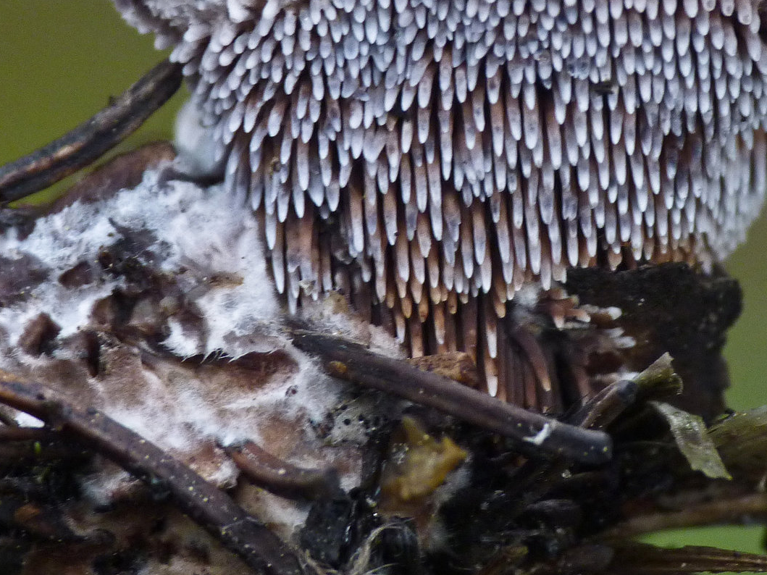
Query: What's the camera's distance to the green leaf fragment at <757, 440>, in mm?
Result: 77 mm
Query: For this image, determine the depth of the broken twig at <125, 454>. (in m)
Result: 0.067 m
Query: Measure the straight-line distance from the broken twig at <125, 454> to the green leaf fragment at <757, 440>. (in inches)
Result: 1.3 in
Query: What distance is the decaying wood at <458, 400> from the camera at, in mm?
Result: 70 mm
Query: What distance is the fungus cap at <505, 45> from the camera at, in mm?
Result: 70 mm
